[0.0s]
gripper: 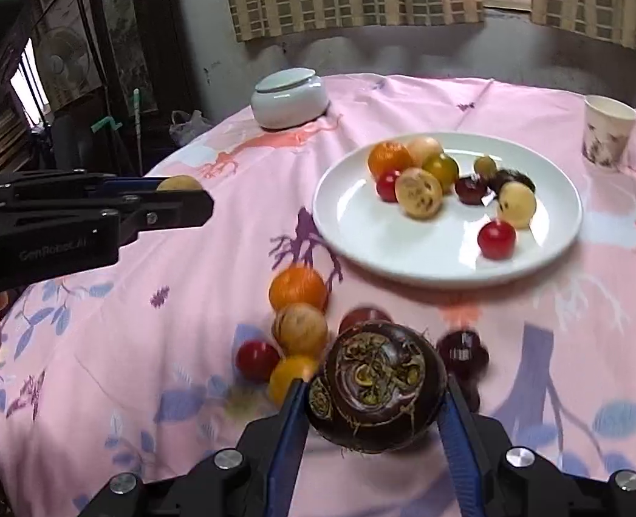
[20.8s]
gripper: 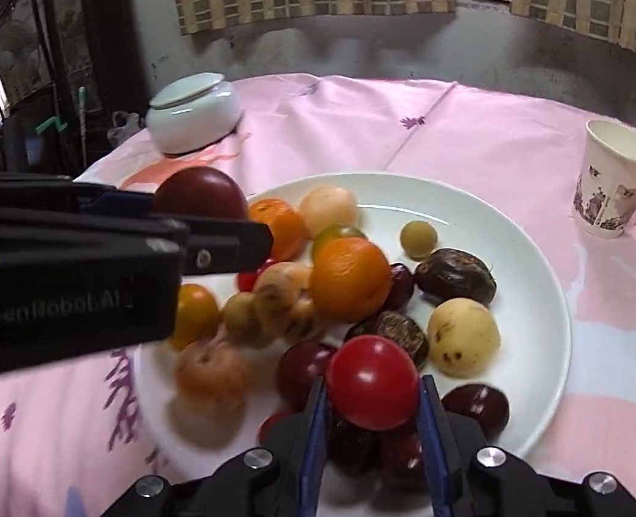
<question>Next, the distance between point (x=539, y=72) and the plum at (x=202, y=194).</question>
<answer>97.8 cm</answer>
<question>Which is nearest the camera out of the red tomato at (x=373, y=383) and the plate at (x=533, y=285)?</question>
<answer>The red tomato</answer>
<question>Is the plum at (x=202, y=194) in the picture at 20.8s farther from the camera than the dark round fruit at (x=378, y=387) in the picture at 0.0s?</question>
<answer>Yes</answer>
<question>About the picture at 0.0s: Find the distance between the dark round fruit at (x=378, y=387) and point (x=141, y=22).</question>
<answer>182.2 cm</answer>
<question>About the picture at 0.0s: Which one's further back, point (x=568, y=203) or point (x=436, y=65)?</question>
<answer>Point (x=436, y=65)</answer>
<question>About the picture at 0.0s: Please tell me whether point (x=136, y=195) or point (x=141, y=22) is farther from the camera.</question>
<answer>Point (x=141, y=22)</answer>
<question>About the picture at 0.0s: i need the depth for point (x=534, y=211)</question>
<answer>28.7 cm</answer>
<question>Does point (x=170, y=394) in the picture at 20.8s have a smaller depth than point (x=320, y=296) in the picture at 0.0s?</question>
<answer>Yes</answer>
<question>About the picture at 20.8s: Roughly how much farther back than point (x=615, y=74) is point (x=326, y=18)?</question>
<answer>32.4 cm</answer>
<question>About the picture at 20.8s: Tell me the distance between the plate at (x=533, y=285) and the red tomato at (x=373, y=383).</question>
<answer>14.7 cm</answer>
